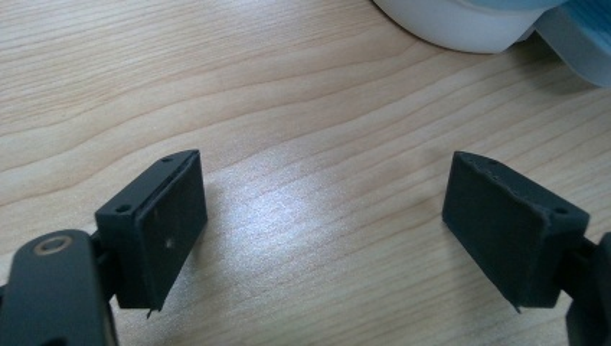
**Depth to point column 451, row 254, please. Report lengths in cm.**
It's 10.0 centimetres away.

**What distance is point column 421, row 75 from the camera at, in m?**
Its depth is about 0.129 metres.

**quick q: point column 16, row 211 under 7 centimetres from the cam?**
No

